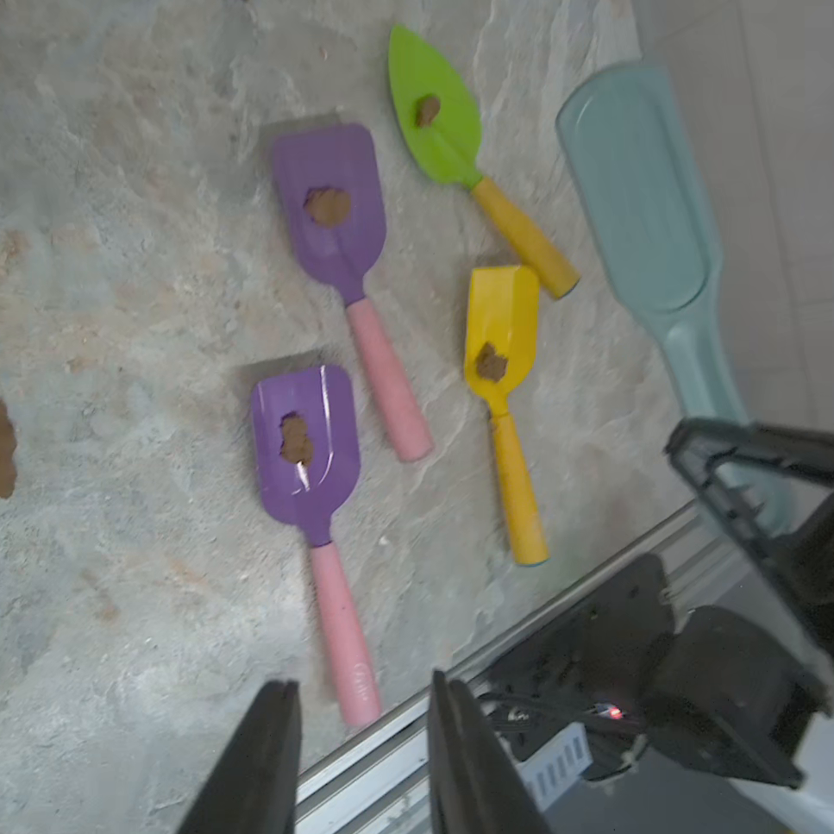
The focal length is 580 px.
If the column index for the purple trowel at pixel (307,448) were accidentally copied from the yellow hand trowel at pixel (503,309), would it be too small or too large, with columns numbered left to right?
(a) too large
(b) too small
(a)
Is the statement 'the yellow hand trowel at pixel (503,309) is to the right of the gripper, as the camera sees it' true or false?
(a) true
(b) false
(a)
